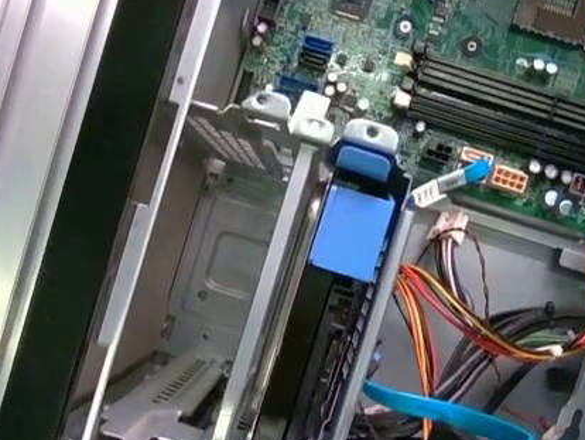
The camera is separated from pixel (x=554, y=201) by 31.5 cm.
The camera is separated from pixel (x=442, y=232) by 31.1 cm.
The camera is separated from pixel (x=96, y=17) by 35.3 cm.
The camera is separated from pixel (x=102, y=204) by 16.7 cm.
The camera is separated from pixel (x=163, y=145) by 17.3 cm.
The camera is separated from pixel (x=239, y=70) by 33.2 cm.
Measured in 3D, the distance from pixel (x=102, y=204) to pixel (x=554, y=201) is 25.3 cm.
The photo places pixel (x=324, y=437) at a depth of 18.6 cm.
